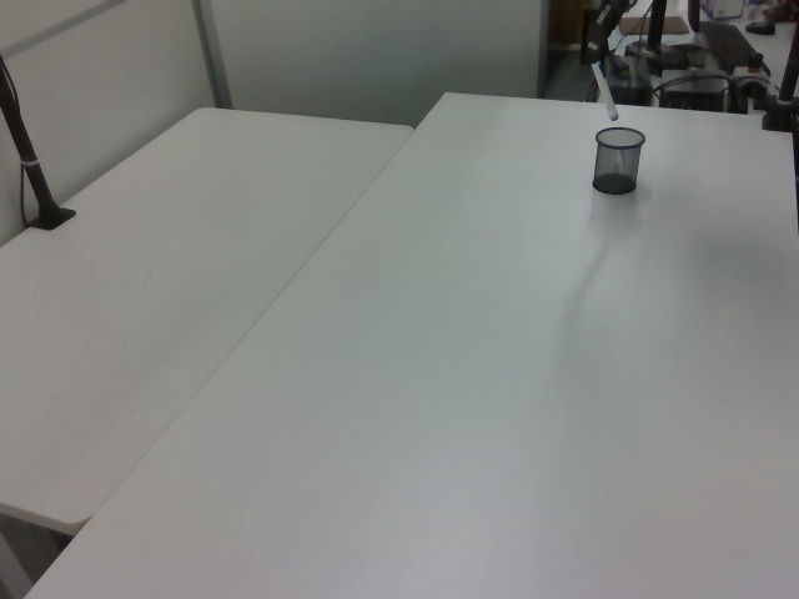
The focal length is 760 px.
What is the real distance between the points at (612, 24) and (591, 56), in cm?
6.8
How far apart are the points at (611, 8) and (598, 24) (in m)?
0.032
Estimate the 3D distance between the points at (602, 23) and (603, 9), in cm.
2.2
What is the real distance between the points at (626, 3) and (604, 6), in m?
0.033
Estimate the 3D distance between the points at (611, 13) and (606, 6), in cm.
1.3
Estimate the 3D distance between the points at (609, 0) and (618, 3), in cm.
1.5
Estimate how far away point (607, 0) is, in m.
1.229
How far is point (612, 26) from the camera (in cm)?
126.8
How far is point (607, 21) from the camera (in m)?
1.252
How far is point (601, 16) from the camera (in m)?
1.240
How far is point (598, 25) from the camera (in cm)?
123.6
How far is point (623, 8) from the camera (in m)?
1.269
